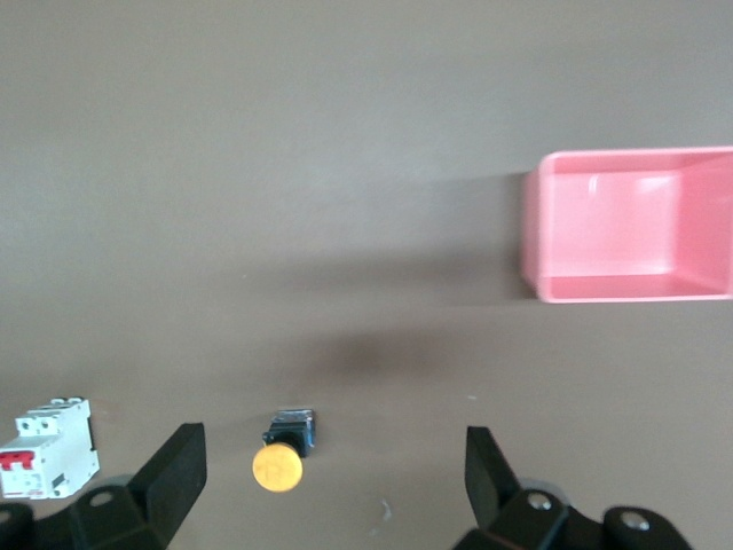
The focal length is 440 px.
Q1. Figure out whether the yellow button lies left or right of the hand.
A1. left

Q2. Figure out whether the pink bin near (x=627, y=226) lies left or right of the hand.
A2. right

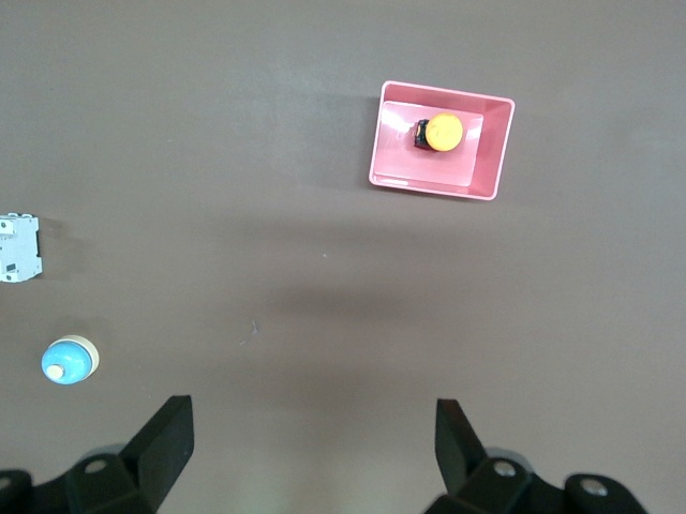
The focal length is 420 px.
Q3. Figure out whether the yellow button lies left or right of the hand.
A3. right

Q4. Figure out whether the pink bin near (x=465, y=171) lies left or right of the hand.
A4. right

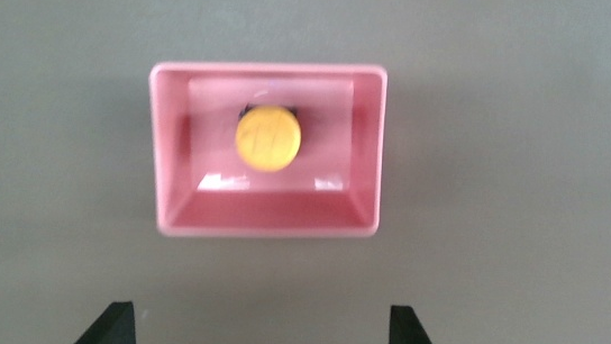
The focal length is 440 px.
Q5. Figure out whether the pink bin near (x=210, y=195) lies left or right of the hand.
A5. left

